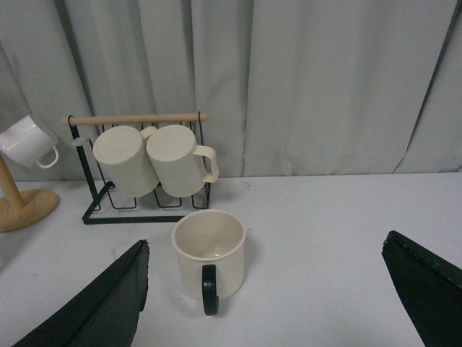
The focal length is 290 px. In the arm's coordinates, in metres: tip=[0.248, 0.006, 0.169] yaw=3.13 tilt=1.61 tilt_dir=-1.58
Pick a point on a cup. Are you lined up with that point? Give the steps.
Cup: pixel (211, 250)
Where the gripper would land, going straight down: below the picture
Error right in the picture ≈ -0.046 m
Error up in the picture ≈ 0.263 m
Picture right, in the arm's axes = (cos(yaw), sin(yaw)) = (cos(3.13), sin(3.13)) = (-1.000, 0.012)
Picture up, in the arm's axes = (-sin(yaw), cos(yaw)) = (-0.012, -1.000)
Move = error right × picture right + error up × picture up = -0.046 × (-1.000, 0.012) + 0.263 × (-0.012, -1.000) = (0.043, -0.264) m
Target = tip + move = (0.248, 0.006) + (0.043, -0.264) = (0.291, -0.258) m
Distance to move = √(0.043² + (-0.264)²) = 0.267 m
Lined up (within 0.02 m)? 0.267 ≥ 0.02, so no
